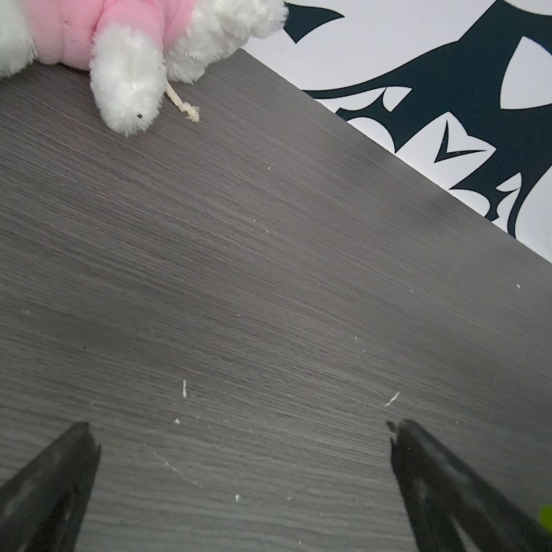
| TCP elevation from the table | 105 millimetres |
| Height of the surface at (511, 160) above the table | 74 millimetres |
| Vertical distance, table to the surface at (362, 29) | 87 millimetres |
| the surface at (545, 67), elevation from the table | 167 millimetres |
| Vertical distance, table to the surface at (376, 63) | 68 millimetres |
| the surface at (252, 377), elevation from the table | 0 millimetres |
